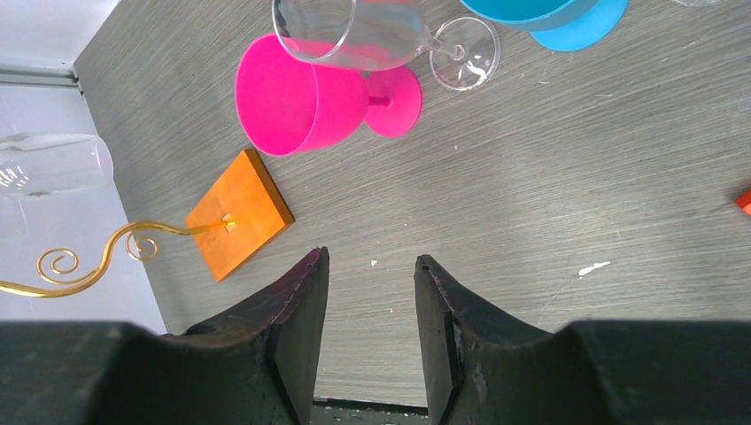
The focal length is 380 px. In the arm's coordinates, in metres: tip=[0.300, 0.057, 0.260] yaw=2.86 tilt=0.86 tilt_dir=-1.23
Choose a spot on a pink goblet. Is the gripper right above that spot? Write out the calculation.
Pink goblet: pixel (304, 102)
Going straight down, the gripper lands at: (524, 184)
Offset right in the image ≈ -0.152 m
Offset up in the image ≈ 0.068 m
Image right, in the arm's axes = (cos(yaw), sin(yaw)) = (cos(2.86), sin(2.86)) = (-0.961, 0.278)
Image up, in the arm's axes = (-sin(yaw), cos(yaw)) = (-0.278, -0.961)
Move = offset right × image right + offset up × image up = -0.152 × (-0.961, 0.278) + 0.068 × (-0.278, -0.961) = (0.127, -0.108) m
Target = tip + move = (0.300, 0.057) + (0.127, -0.108) = (0.427, -0.051) m
Distance to move = √(0.127² + (-0.108)²) = 0.167 m
Lined up (within 0.02 m)? 0.167 ≥ 0.02, so no
